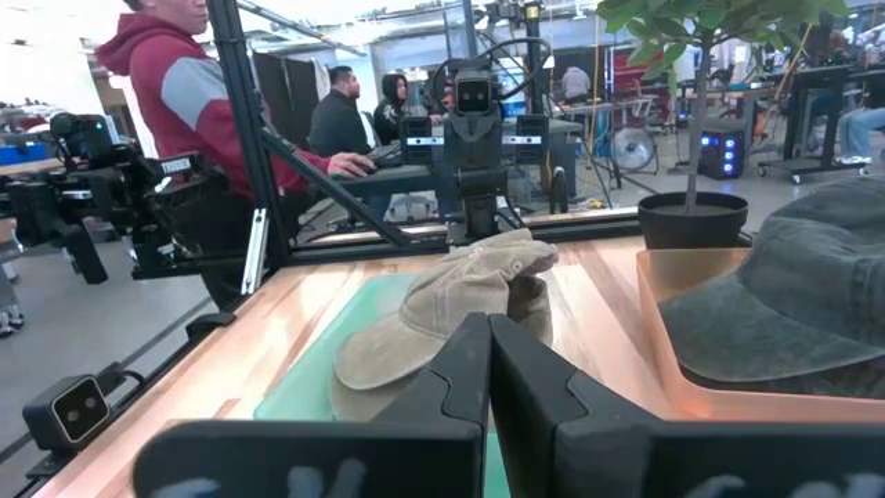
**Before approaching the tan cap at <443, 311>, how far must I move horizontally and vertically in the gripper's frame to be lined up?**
1.1cm left, 9.6cm down.

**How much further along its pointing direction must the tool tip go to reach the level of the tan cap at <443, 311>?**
18.7cm.

